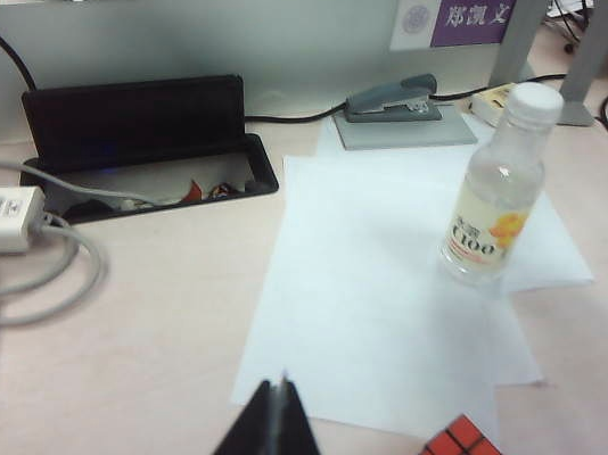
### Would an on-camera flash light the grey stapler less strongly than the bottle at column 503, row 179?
Yes.

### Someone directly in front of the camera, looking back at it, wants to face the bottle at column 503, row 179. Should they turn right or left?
Left.

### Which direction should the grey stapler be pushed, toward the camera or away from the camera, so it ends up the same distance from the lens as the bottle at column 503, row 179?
Toward the camera.

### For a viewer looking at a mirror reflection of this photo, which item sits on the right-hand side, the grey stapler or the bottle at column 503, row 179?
The grey stapler.

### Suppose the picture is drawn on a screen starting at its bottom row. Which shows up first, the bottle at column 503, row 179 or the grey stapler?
The bottle.

